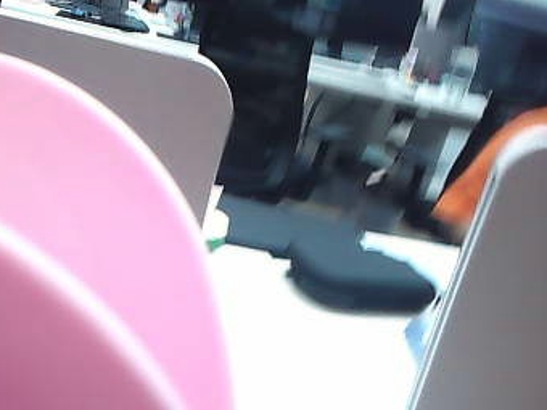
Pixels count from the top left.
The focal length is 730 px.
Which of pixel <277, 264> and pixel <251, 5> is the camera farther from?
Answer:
pixel <251, 5>
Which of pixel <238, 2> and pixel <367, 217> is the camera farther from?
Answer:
pixel <367, 217>
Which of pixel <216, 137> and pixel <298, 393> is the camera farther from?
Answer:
pixel <298, 393>
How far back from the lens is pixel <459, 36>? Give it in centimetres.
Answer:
383
